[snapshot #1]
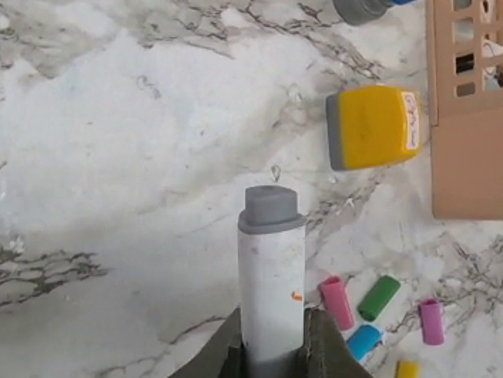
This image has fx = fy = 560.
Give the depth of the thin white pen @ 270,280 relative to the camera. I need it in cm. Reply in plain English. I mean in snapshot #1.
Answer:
Depth: 10.3 cm.
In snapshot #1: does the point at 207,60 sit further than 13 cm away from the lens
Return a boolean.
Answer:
true
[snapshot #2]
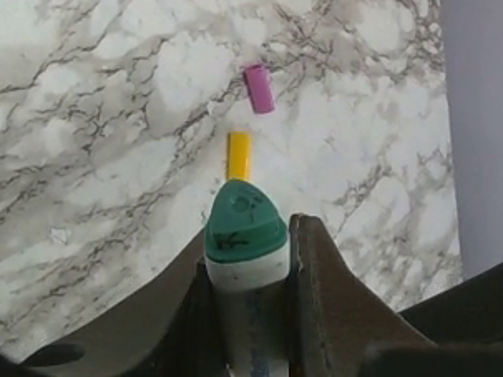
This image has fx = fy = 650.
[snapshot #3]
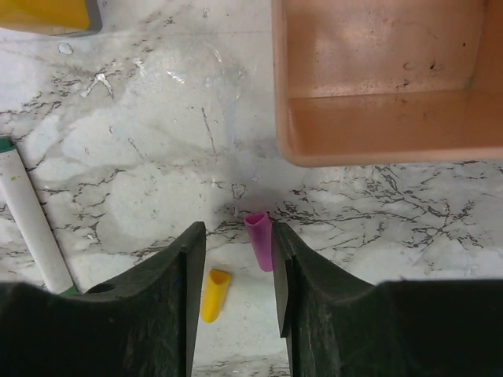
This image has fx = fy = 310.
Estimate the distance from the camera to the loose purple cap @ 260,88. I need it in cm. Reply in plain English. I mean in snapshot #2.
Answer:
Around 40.8 cm.
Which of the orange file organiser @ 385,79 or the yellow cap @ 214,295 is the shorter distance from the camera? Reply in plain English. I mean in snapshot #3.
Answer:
The orange file organiser is closer to the camera.
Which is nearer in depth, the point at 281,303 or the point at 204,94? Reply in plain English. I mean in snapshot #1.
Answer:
Going with the point at 281,303.
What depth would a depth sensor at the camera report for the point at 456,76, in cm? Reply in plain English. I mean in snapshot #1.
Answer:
Its depth is about 36.2 cm.
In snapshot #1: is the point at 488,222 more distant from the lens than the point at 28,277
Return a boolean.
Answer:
true
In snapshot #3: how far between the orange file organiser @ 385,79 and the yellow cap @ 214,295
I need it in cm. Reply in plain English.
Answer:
I get 13.8 cm.
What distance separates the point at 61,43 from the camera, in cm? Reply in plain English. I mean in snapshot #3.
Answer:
Estimated at 13.6 cm.
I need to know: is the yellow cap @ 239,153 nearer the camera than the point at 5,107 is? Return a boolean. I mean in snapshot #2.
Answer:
false
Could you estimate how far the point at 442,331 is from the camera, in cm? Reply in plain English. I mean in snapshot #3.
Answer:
3.1 cm.
